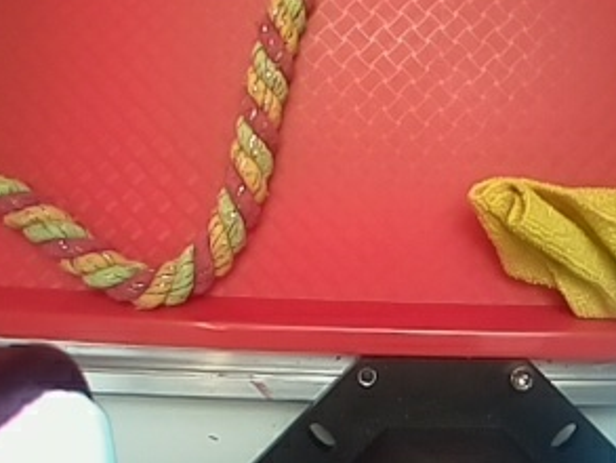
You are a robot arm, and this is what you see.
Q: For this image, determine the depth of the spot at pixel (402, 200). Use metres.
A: approx. 0.297 meters
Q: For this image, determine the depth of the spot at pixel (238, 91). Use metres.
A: approx. 0.300 meters
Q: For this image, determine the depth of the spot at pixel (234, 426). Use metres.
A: approx. 0.306 meters
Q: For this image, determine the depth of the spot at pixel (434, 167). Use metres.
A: approx. 0.296 meters
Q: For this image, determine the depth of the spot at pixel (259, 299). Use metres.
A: approx. 0.303 meters
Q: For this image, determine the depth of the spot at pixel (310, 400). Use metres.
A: approx. 0.301 meters
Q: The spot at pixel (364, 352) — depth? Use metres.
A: approx. 0.289 meters
